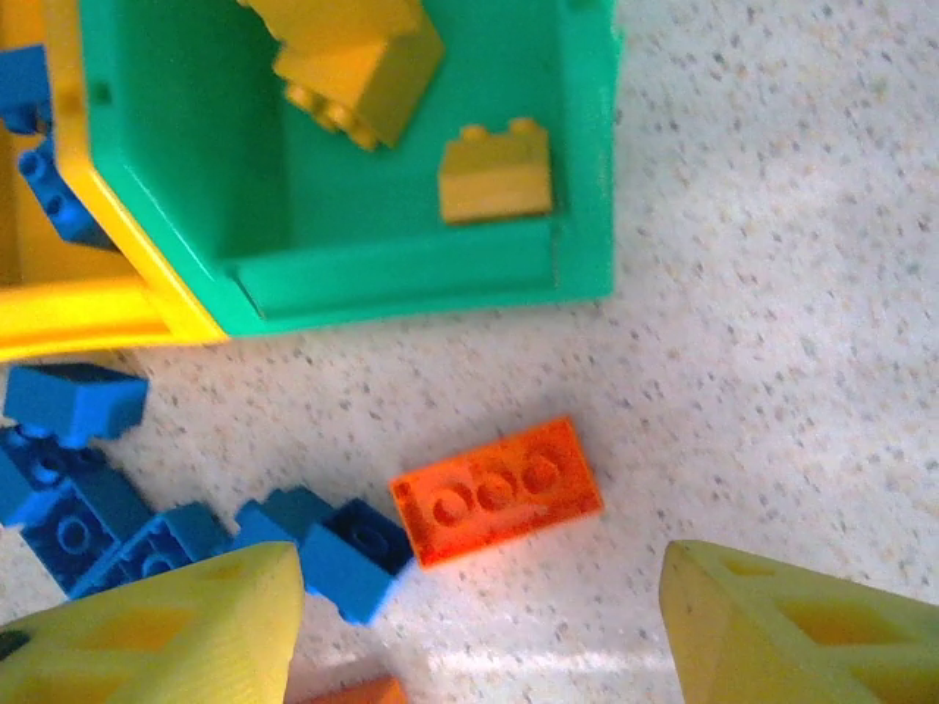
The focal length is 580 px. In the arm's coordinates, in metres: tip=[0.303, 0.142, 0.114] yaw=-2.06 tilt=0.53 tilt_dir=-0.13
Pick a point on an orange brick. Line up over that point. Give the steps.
Orange brick: pixel (496, 489)
Where the gripper would land: (538, 475)
Offset right in the picture: about -0.014 m
Offset up in the picture: about -0.005 m
Picture right, in the arm's axes = (cos(yaw), sin(yaw)) = (cos(-2.06), sin(-2.06)) = (-0.470, -0.883)
Picture up, in the arm's axes = (-sin(yaw), cos(yaw)) = (0.883, -0.470)
Move = offset right * picture right + offset up * picture up = -0.014 * (-0.470, -0.883) + (-0.005) * (0.883, -0.470) = (0.002, 0.015) m
Target = tip + move = (0.303, 0.142) + (0.002, 0.015) = (0.305, 0.157) m
Length of the move = sqrt(0.002^2 + 0.015^2) = 0.015 m
Lined up to begin with (within 0.02 m)? 0.015 < 0.02, so yes
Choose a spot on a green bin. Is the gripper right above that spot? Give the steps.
Green bin: pixel (396, 279)
Where the gripper would land: (538, 475)
Offset right in the picture: about -0.036 m
Offset up in the picture: about 0.059 m
Picture right, in the arm's axes = (cos(yaw), sin(yaw)) = (cos(-2.06), sin(-2.06)) = (-0.470, -0.883)
Picture up, in the arm's axes = (-sin(yaw), cos(yaw)) = (0.883, -0.470)
Move = offset right * picture right + offset up * picture up = -0.036 * (-0.470, -0.883) + 0.059 * (0.883, -0.470) = (0.069, 0.004) m
Target = tip + move = (0.303, 0.142) + (0.069, 0.004) = (0.372, 0.146) m
Length of the move = sqrt(0.069^2 + 0.004^2) = 0.069 m
Lined up (within 0.02 m)? 0.069 >= 0.02, so no
